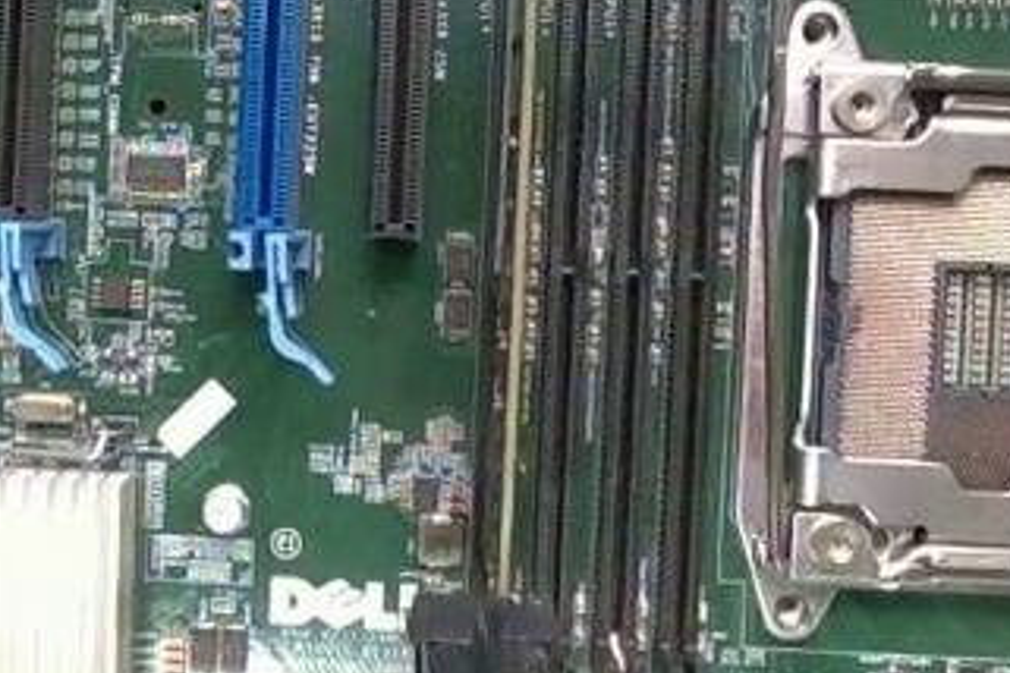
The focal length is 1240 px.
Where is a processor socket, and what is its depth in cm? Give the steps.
Position in the image: (989, 243)
Endpoints: (974, 590), (1002, 72)
Apparent size = √((1002 − 974)² + (590 − 72)²) = 519 px
True size ≈ 8.3 cm
Distance from the camera = focal length × true size ÷ apparent size = 1240 × 8.3 ÷ 519 = 19.8 cm
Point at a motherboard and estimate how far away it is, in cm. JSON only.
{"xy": [564, 4], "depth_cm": 20.1}
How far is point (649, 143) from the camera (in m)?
0.200
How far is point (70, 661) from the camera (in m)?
0.196
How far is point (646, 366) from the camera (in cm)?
20.0
